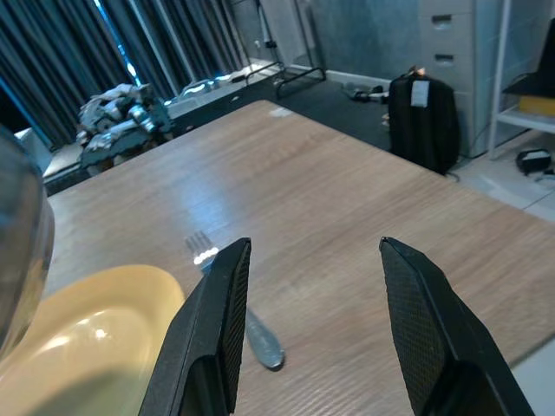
Find the real distance, not the image one, between the fork seen at (264,343) and the spot at (444,20). Give it in cm. Tell me briefly. Answer: About 142.6cm apart.
What's farther from the viewpoint: the fork seen at (264,343) or the spot at (491,128)? Tell me briefly. Answer: Farther: the spot at (491,128)
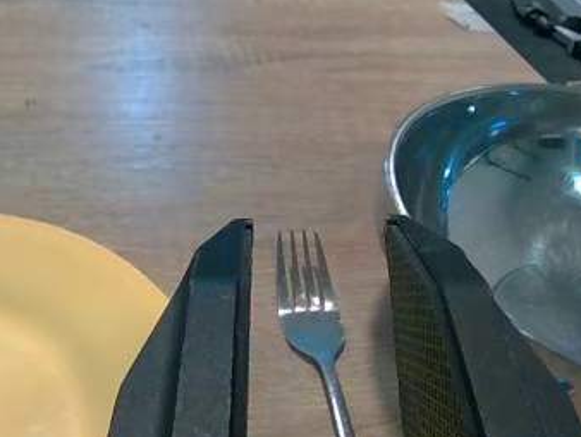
Find the real distance, not the image one, between the spot at (308,76) and the fork seen at (329,370). Give it in cm. Tell me briefly. Answer: About 23.4cm apart.
What's farther from the viewpoint: the spot at (26,73) or the fork seen at (329,370)? Tell me briefly. Answer: Farther: the spot at (26,73)
